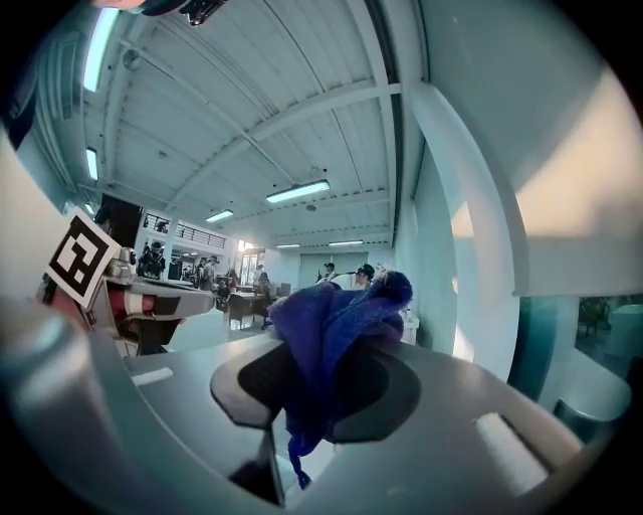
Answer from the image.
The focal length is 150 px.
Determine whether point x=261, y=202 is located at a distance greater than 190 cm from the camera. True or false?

true

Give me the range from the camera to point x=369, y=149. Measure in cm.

I'd say 178.5 cm.

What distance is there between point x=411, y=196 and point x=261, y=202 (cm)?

It comes to 310.0 cm.

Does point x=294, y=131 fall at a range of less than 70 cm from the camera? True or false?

false

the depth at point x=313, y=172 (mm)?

Roughly 2331 mm.

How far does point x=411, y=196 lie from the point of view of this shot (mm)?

Roughly 2187 mm.

